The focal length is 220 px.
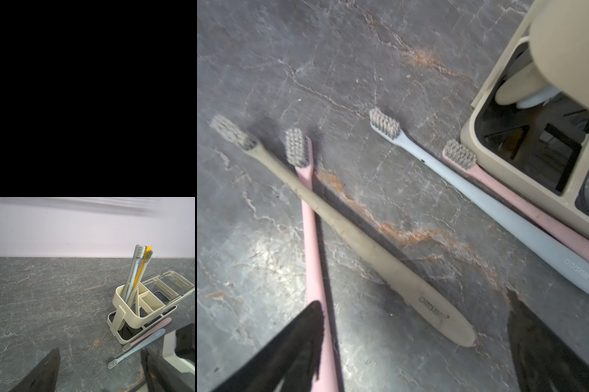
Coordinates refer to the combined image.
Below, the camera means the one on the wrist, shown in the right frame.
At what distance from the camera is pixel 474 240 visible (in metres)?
0.136

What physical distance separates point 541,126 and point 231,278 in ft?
0.669

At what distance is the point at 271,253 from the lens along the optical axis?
0.140 metres

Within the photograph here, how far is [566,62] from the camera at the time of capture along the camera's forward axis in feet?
0.182

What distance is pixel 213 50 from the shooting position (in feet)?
0.509

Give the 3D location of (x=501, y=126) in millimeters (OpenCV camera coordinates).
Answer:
(65, -39, 126)

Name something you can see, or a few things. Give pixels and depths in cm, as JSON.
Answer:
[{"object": "beige toothbrush", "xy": [343, 227], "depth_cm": 13.7}, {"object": "blue toothbrush", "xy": [505, 217], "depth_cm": 13.0}, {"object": "pink toothbrush", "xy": [313, 238], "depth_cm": 13.9}]

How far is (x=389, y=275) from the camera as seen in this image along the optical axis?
0.134 meters

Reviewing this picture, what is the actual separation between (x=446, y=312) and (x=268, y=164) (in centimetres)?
13.7

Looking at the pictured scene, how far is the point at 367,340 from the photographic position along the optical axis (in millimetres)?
133

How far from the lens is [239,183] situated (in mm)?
146

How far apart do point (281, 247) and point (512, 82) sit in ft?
0.531

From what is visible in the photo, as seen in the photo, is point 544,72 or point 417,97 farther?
point 417,97

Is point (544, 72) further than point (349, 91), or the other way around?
point (349, 91)

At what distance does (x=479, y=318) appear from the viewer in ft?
0.431

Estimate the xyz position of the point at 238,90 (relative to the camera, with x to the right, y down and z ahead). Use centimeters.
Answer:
(-9.9, -6.4, 15.2)

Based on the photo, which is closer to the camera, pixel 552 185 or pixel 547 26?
pixel 547 26

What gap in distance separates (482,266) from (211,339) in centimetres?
16.3
